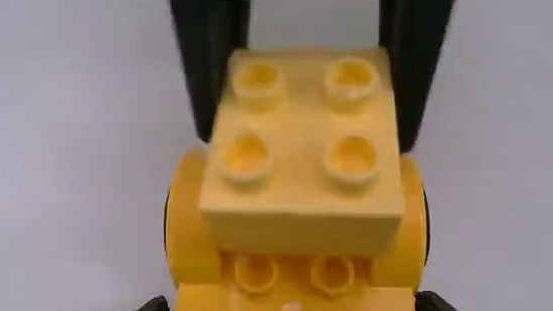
To fit around the paler yellow block, the fingers should spread 1.4 inches.
